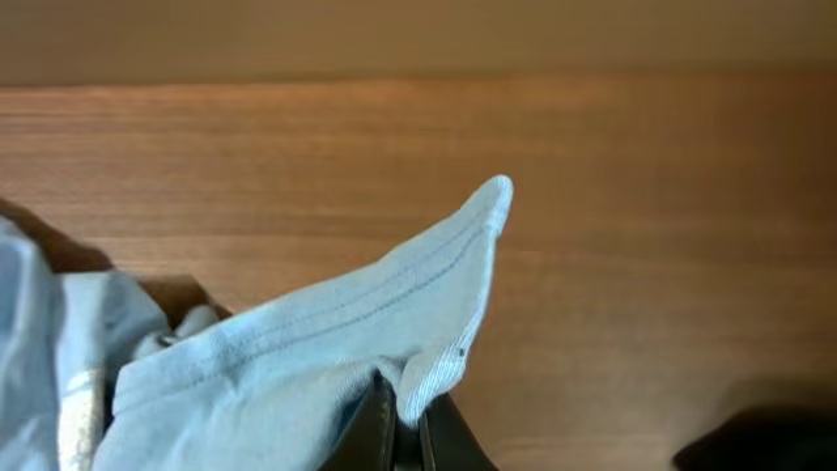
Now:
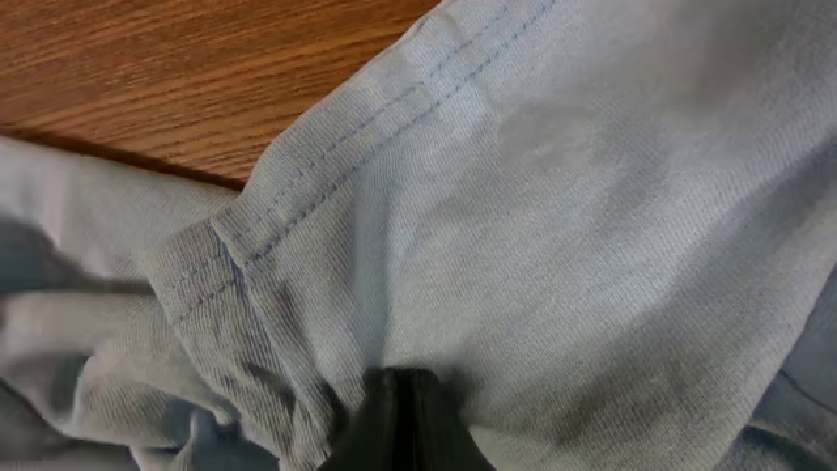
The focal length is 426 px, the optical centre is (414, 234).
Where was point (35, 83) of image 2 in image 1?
[276, 218]
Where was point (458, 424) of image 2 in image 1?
on the gripper
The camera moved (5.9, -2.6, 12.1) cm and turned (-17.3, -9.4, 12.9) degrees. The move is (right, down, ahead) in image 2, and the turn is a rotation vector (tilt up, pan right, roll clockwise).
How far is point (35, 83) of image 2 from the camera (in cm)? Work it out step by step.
Match in image 1: (276, 218)
Lens distortion: small
With the camera's turn undone = (276, 218) rotated by (17.3, 9.4, -12.9) degrees = (331, 112)
Shift in x = 331 - 35 = 296 px
Pixels from centre = 331 - 414 = -83 px
Depth = (focal length · move right - pixels from centre · move ahead) / shift = (426 · 5.9 - (-83) · 12.1) / 296 = (2513.4 - (-1004.3)) / 296 = 3517.7 / 296 = 11.9 cm
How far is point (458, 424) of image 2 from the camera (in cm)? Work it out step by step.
Match in image 1: it moves with the camera, so can't triangulate
Depth ≈ 6.8 cm
